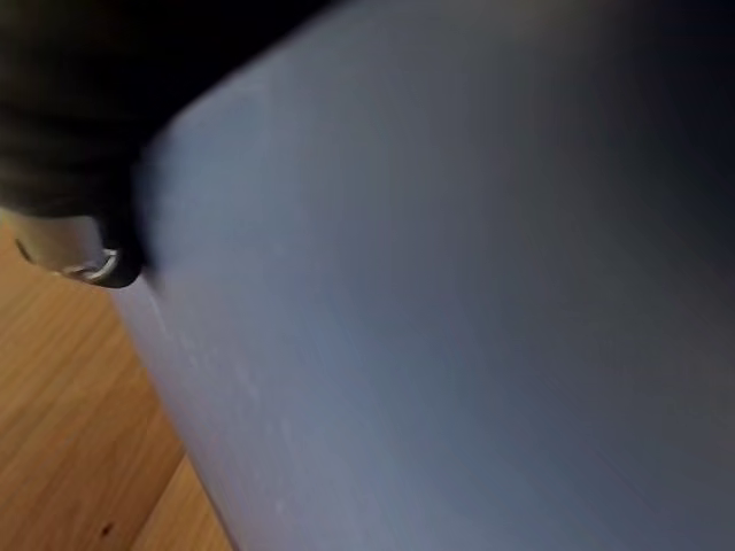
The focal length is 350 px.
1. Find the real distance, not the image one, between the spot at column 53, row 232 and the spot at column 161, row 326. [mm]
Around 42 millimetres.
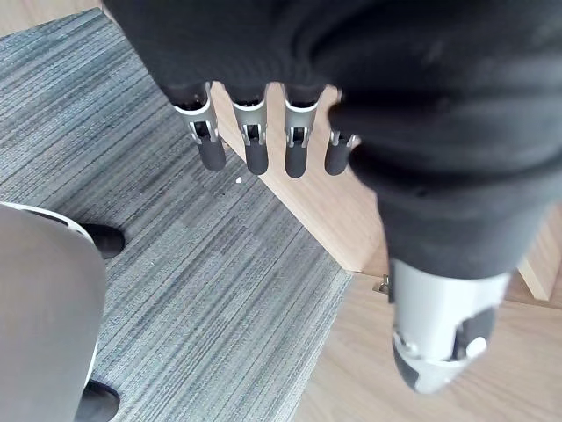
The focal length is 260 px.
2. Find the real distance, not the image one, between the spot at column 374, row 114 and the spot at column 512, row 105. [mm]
Around 19 millimetres.
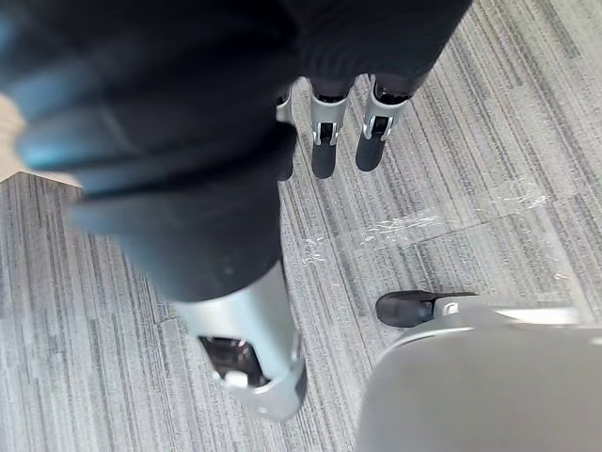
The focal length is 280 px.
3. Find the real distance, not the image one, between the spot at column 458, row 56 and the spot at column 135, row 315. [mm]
Around 950 millimetres.
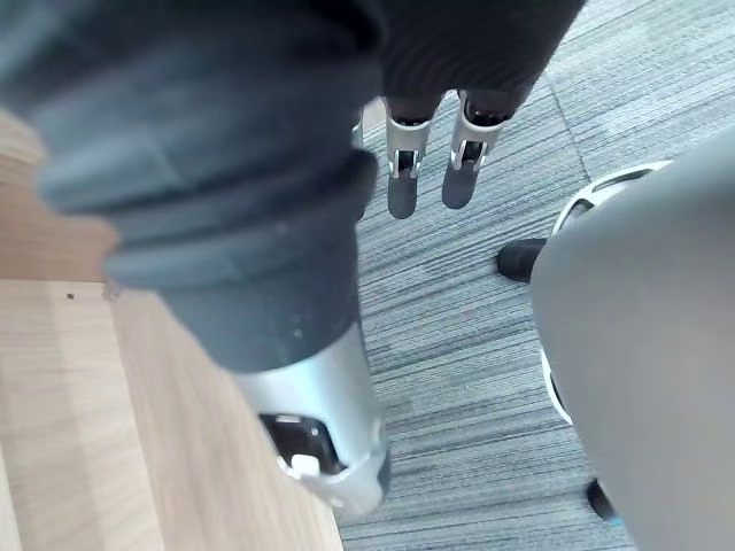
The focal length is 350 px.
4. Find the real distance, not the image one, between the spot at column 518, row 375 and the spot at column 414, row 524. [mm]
Around 316 millimetres.
